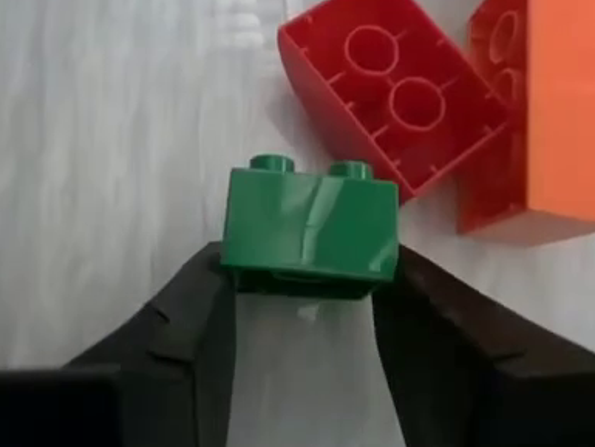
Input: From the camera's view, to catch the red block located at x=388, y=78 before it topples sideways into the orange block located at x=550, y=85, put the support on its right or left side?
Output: Right.
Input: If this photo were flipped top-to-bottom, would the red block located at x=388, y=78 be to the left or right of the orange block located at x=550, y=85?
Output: Left.
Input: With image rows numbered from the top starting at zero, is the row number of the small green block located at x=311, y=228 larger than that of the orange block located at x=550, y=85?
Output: Yes.
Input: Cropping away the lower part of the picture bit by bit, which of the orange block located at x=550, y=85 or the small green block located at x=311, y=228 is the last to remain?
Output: The orange block.
